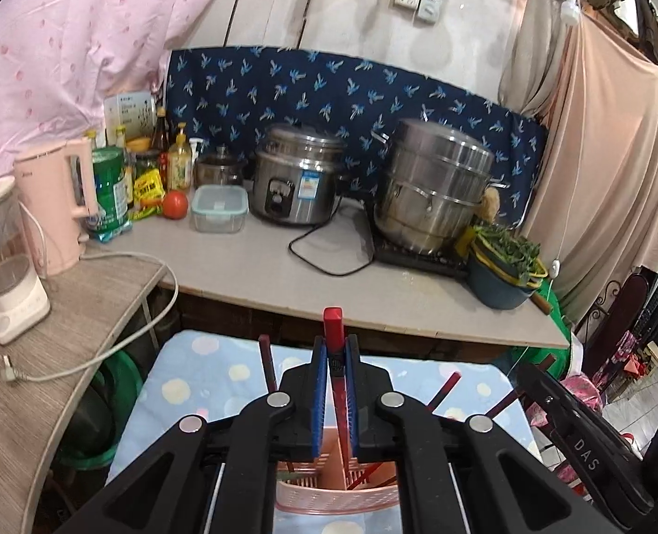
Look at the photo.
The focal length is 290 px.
Input: Tell me the distance from the viewpoint to pixel column 200, row 359. Report lengths in centimeters. No need to be exact.
Output: 42cm
Input: In this picture, how far from the camera is pixel column 261, row 287 (centimeters)? No need to be exact.
Output: 55cm
Input: Estimate the distance between the camera and pixel column 526, row 104. Report lengths in centimeters. No need to be exact.
Output: 78cm
Input: I'd like to know the distance between pixel column 200, row 359 and pixel column 526, row 104. Report lengths in centimeters. No need to be exact.
Output: 130cm
